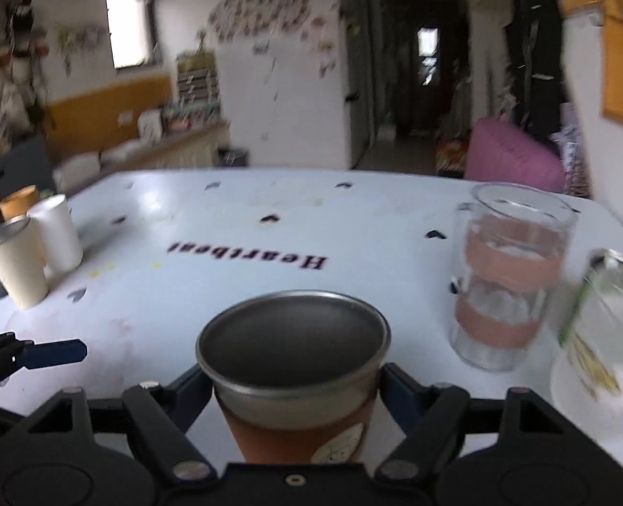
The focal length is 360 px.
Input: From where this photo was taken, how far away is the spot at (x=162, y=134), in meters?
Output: The depth is 2.493m.
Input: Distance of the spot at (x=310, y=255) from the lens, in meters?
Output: Maybe 0.403m.
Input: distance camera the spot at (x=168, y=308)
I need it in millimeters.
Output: I'd estimate 332mm.
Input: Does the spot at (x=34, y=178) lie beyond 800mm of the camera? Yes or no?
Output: Yes
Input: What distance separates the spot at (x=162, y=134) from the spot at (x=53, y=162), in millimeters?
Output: My estimate is 908mm.
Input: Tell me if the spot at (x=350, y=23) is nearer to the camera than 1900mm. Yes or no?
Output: No
